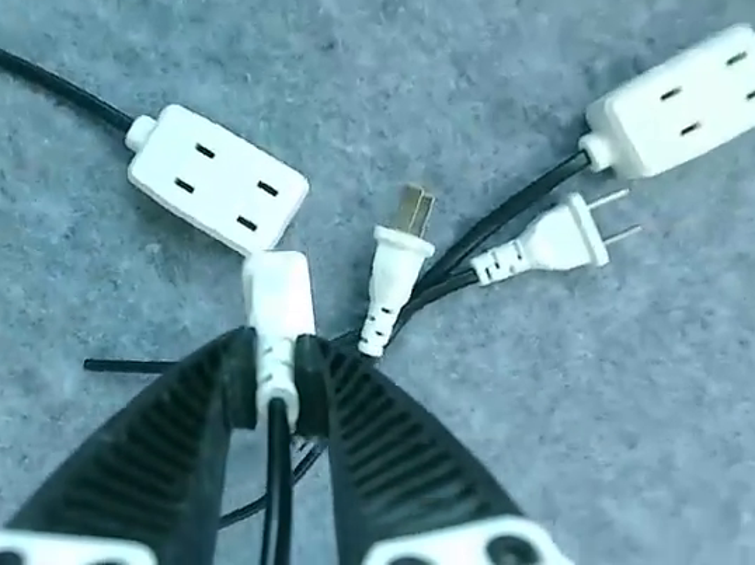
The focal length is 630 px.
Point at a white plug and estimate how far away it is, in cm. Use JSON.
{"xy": [204, 173], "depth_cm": 18.6}
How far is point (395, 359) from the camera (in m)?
0.204
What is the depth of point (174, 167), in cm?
18.6
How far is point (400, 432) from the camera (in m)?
0.097
